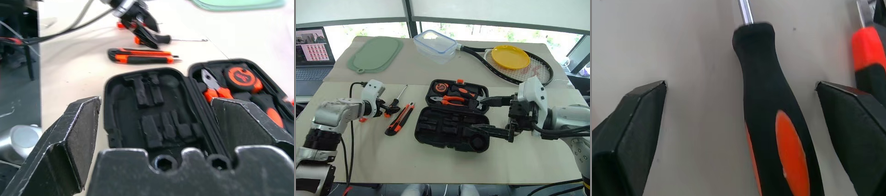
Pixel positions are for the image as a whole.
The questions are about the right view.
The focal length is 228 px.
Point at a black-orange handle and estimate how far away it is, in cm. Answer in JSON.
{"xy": [776, 128], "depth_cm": 8.2}
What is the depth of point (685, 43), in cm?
11.0
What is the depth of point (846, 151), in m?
0.077
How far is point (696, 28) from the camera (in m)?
0.111
